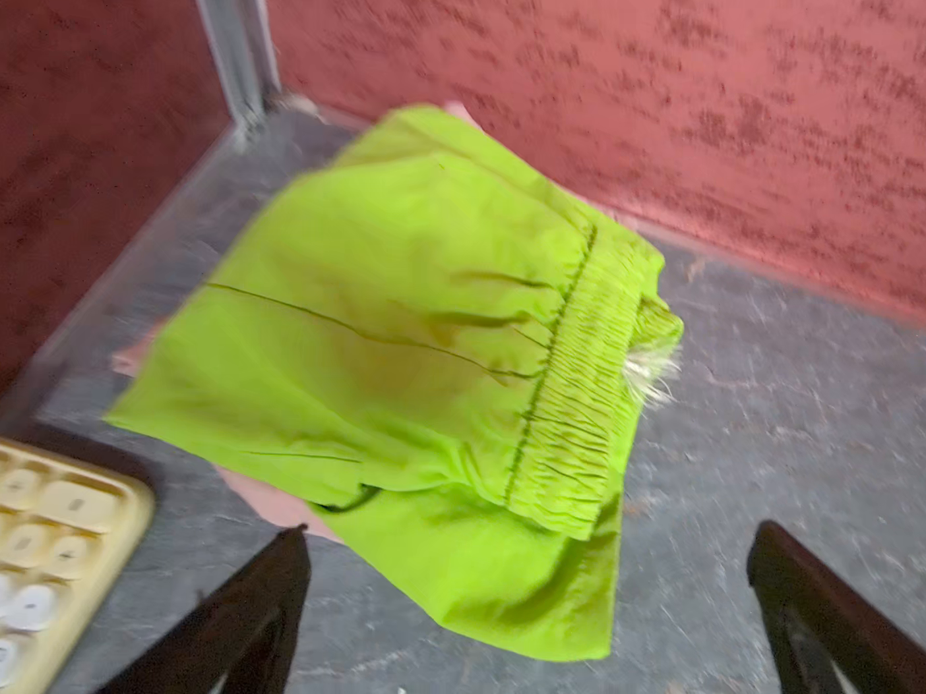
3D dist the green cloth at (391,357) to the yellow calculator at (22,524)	0.180 m
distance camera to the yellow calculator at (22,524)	0.209 m
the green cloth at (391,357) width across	0.268 m
